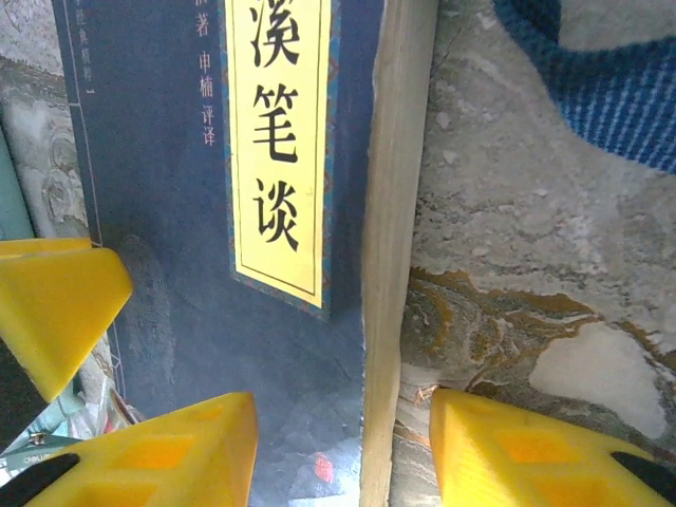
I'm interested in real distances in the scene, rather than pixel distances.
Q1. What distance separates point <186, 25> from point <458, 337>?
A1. 9.2 cm

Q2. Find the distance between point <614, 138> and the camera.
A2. 6.2 cm

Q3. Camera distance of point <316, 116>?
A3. 7.5 cm

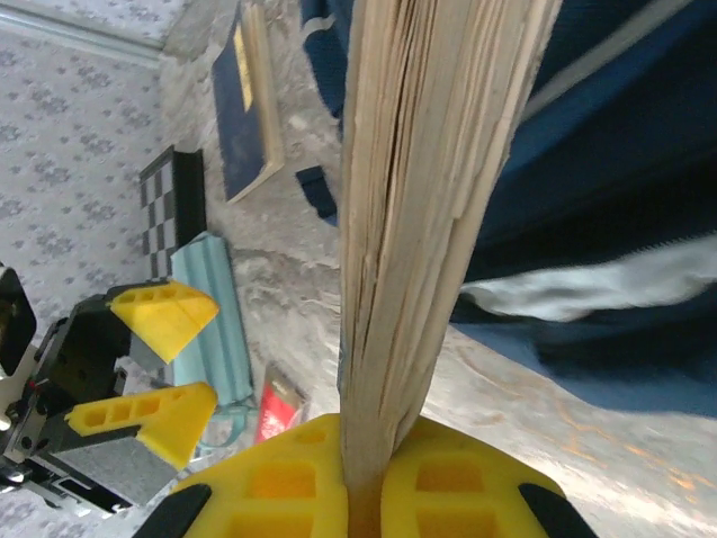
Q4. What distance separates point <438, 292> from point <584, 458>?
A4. 22.4 cm

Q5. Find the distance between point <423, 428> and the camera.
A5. 8.1 cm

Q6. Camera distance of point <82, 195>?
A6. 72.3 cm

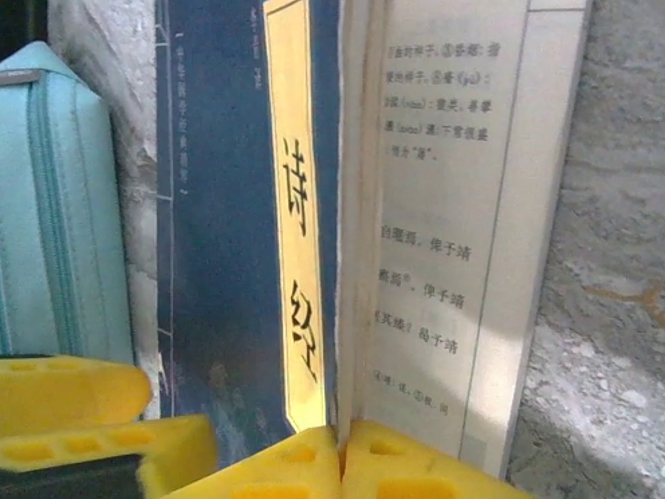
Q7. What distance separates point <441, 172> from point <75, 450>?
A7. 10.9 cm

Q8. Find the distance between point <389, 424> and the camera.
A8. 14.3 cm

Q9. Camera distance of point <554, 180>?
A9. 10.7 cm

